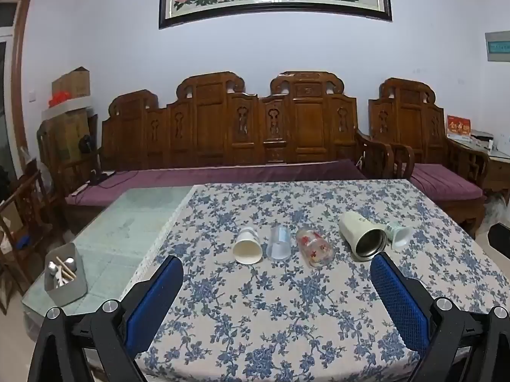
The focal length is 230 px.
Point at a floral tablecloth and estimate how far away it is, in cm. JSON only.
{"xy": [278, 312], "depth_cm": 40.8}
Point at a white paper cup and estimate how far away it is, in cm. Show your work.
Position in the image: (248, 246)
Edges: (232, 250), (260, 242)
Size in pixels = √((260 − 232)² + (250 − 242)²) = 29 px
Physical size ≈ 6.9 cm
Depth = focal length × physical size ÷ size in pixels = 230 × 6.9 ÷ 29 = 54.7 cm
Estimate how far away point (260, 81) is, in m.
1.536
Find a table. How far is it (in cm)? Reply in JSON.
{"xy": [133, 220], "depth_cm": 73.0}
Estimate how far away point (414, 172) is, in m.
1.315
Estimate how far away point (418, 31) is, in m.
1.298
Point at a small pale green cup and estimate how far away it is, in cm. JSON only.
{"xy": [399, 233], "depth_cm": 56.6}
